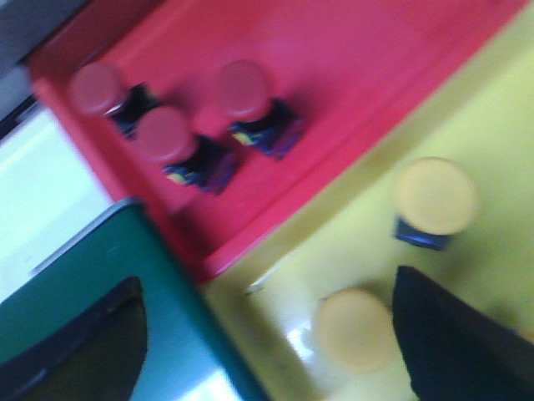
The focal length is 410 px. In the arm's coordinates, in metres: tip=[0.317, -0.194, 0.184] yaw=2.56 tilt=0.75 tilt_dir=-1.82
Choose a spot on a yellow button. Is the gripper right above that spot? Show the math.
Yellow button: pixel (436, 200)
Where the gripper would land: (329, 315)
Gap right in the image ≈ 0.057 m
Gap up in the image ≈ 0.050 m
Image right, in the arm's axes = (cos(yaw), sin(yaw)) = (cos(2.56), sin(2.56)) = (-0.836, 0.549)
Image up, in the arm's axes = (-sin(yaw), cos(yaw)) = (-0.549, -0.836)
Move = gap right * image right + gap up * image up = 0.057 * (-0.836, 0.549) + 0.050 * (-0.549, -0.836) = (-0.075, -0.011) m
Goal = tip + move = (0.317, -0.194) + (-0.075, -0.011) = (0.242, -0.205) m
Distance to move = sqrt((-0.075)^2 + (-0.011)^2) = 0.076 m
Lined up (within 0.02 m)? 0.076 >= 0.02, so no
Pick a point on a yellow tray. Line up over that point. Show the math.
Yellow tray: pixel (336, 246)
Where the gripper would land: (329, 315)
Gap right in the image ≈ 0.000 m
Gap up in the image ≈ 0.045 m
Image right, in the arm's axes = (cos(yaw), sin(yaw)) = (cos(2.56), sin(2.56)) = (-0.836, 0.549)
Image up, in the arm's axes = (-sin(yaw), cos(yaw)) = (-0.549, -0.836)
Move = gap right * image right + gap up * image up = 0.000 * (-0.836, 0.549) + 0.045 * (-0.549, -0.836) = (-0.025, -0.038) m
Goal = tip + move = (0.317, -0.194) + (-0.025, -0.038) = (0.292, -0.232) m
Distance to move = sqrt((-0.025)^2 + (-0.038)^2) = 0.045 m
Lined up to begin with (within 0.02 m)? 0.045 >= 0.02, so no
